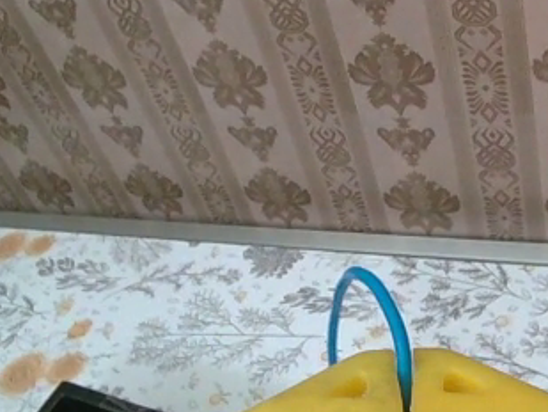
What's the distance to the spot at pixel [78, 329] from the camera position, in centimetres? 66.0 centimetres
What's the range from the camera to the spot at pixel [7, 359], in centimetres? 66.1 centimetres
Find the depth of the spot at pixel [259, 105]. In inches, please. 23.3 inches
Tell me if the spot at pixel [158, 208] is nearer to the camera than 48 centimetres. no
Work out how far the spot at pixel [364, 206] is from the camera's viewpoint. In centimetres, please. 63.2 centimetres
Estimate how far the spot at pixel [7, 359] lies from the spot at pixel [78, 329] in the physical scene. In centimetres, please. 6.3 centimetres
